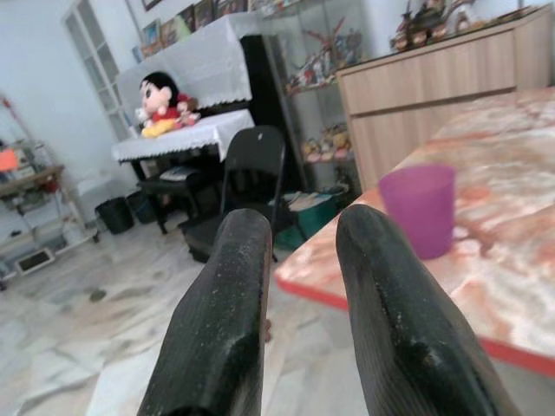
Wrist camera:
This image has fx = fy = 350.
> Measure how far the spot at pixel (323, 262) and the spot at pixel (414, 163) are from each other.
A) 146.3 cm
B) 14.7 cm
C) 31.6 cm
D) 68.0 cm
C) 31.6 cm
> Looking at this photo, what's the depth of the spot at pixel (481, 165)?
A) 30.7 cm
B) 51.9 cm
B) 51.9 cm
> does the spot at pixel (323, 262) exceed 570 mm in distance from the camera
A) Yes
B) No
B) No
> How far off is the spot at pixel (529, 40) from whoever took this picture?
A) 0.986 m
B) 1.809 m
A) 0.986 m
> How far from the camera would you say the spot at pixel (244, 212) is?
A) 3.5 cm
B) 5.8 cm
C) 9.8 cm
C) 9.8 cm
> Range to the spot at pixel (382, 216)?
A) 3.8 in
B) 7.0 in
A) 3.8 in
